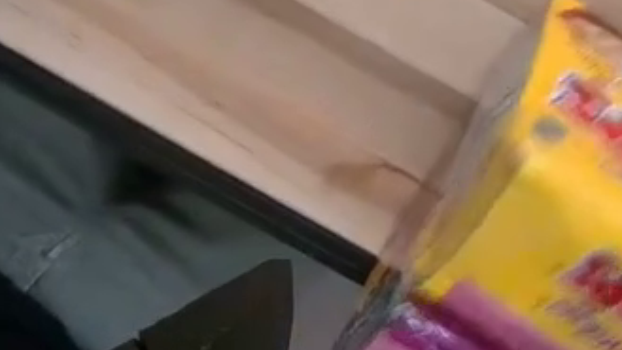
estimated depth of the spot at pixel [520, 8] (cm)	20.9
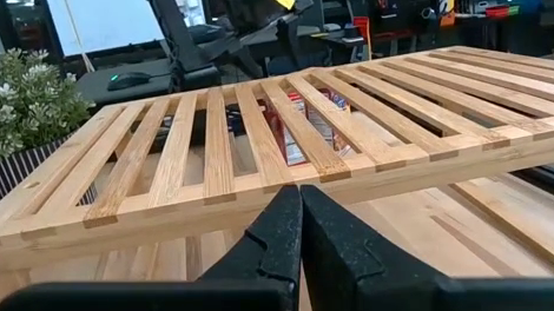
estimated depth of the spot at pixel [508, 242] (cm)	36.7
